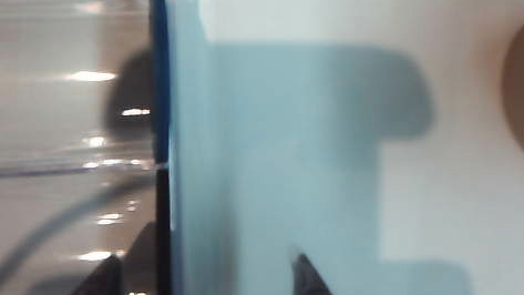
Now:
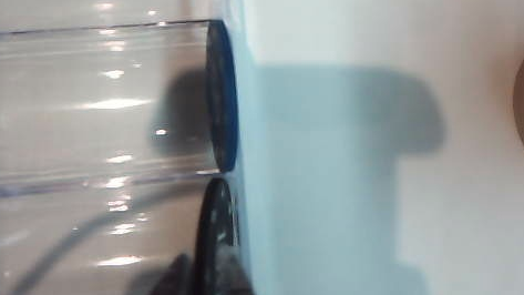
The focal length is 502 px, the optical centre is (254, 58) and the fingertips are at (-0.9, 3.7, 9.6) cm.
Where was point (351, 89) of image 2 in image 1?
[326, 67]
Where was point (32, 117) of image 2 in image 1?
out of view
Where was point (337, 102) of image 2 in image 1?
[309, 82]
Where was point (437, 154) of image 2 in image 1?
[424, 139]
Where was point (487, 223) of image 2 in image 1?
[477, 215]
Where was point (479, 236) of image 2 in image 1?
[467, 230]
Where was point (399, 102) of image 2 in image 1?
[382, 81]
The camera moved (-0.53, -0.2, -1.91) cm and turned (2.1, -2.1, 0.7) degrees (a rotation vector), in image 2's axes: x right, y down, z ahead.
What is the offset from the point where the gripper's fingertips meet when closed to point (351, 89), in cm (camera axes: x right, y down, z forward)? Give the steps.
Same point in image 1: (326, 67)
Lens distortion: small
Corrected for the turn = (326, 67) rotated by (-2.1, 2.1, -0.7) degrees = (345, 85)
Shift in x = 345 - 351 = -6 px, too small to triangulate
Depth by eye ≈ 15.2 cm
Right of the camera = (x - centre x) × depth / focal length = (351 - 254) × 15.2 / 502 = 2.9 cm
Down from the camera = (y - centre y) × depth / focal length = (89 - 58) × 15.2 / 502 = 0.9 cm
Offset = (right, down, depth) - fingertips = (2.9, 0.9, 15.2) - (-0.9, 3.7, 9.6) = (3.8, -2.8, 5.6) cm
If I closed now, would that point be between the fingertips? no
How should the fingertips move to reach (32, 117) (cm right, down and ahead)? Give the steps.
Same point in image 1: out of view, so can't triangulate
Depth by eye ≈ 14.3 cm
Right of the camera = (x - centre x) × depth / focal length = (32 - 254) × 14.3 / 502 = -6.3 cm
Down from the camera = (y - centre y) × depth / focal length = (117 - 58) × 14.3 / 502 = 1.7 cm
Offset = (right, down, depth) - fingertips = (-6.3, 1.7, 14.3) - (-0.9, 3.7, 9.6) = (-5.4, -2.0, 4.7) cm
If I closed now, would that point be between the fingertips? no
